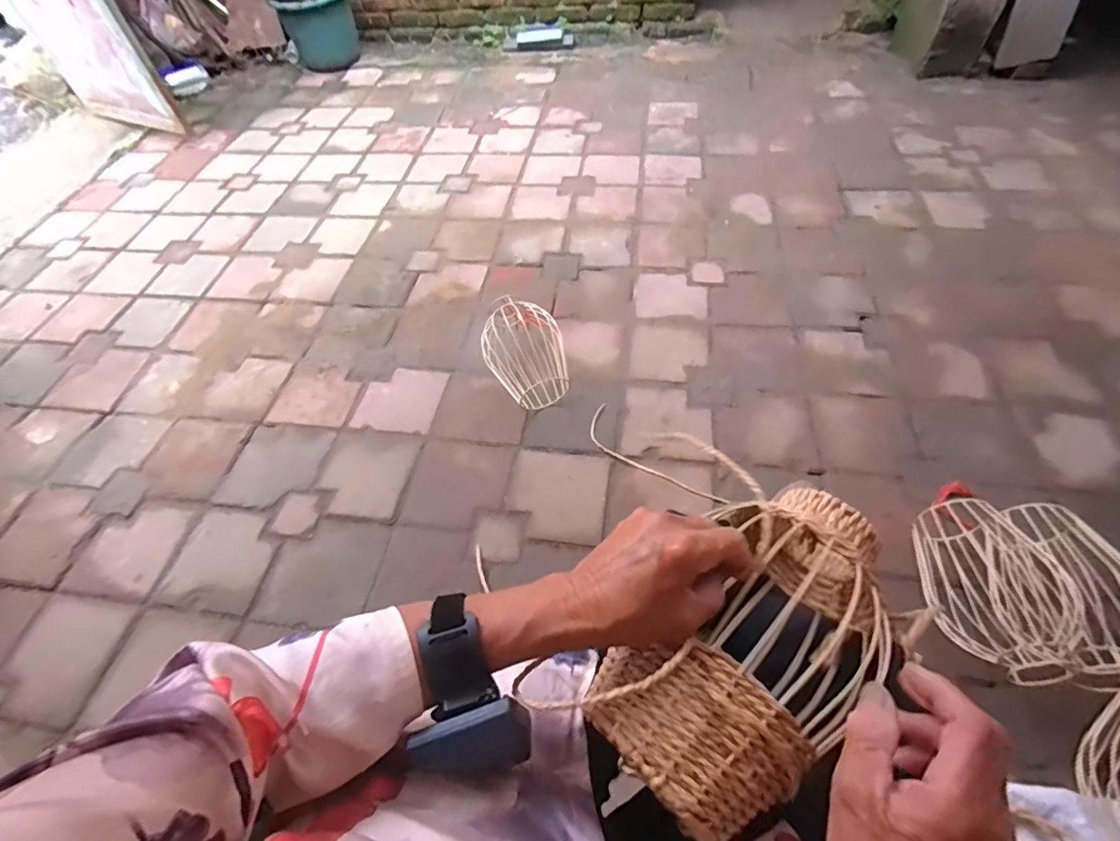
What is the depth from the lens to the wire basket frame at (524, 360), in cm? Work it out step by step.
Edges: (525, 300), (525, 409)
Real size parallel to the image plane ≈ 24.4 cm
Apparent size = 409 − 300 = 109 px
Focal length ≈ 510 px
Distance from the camera = focal length × real size ÷ apparent size = 510 × 24.4 ÷ 109 = 114.2 cm
